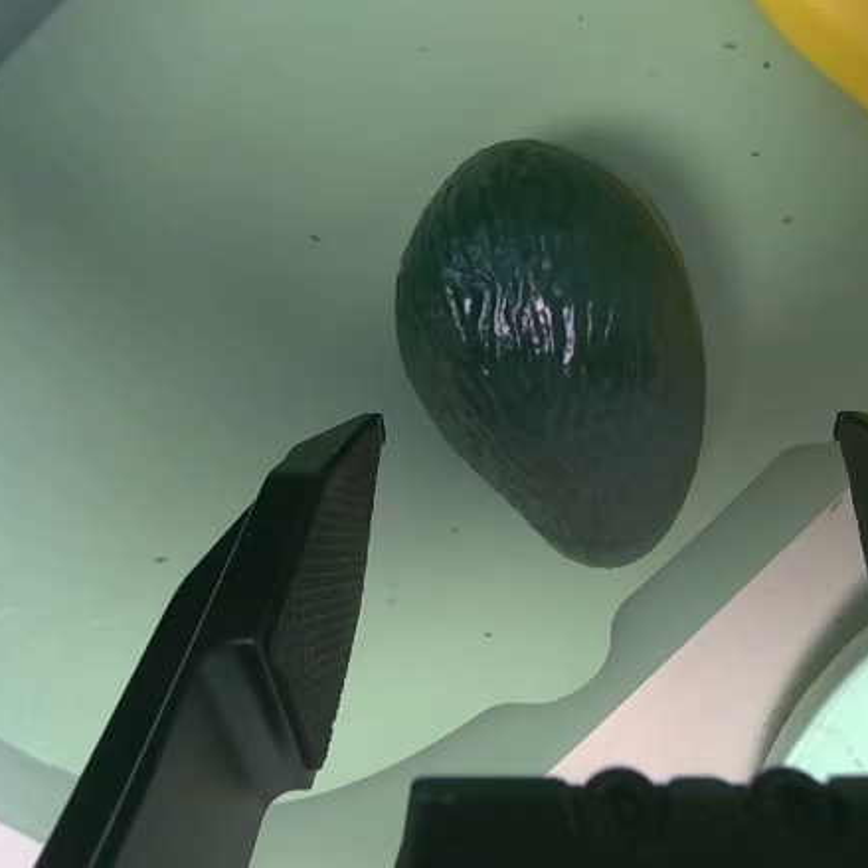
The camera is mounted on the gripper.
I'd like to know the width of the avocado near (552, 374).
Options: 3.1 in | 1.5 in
3.1 in

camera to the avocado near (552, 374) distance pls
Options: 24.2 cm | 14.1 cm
14.1 cm

